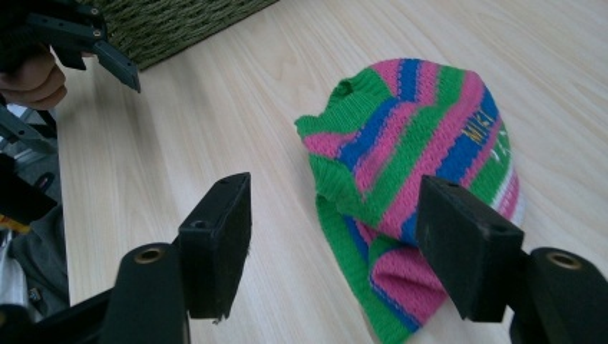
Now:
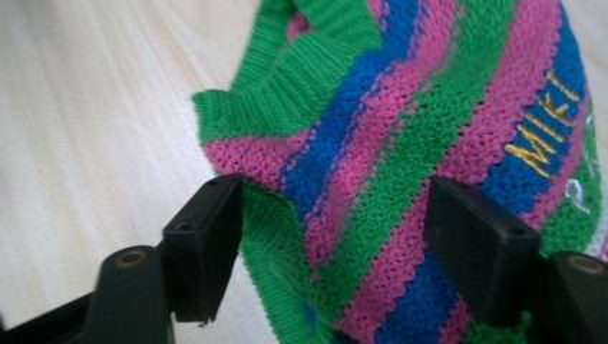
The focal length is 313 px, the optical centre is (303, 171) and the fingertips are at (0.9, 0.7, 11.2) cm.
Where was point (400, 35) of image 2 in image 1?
[408, 94]
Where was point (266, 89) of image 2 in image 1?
[334, 113]
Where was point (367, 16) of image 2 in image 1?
[387, 88]
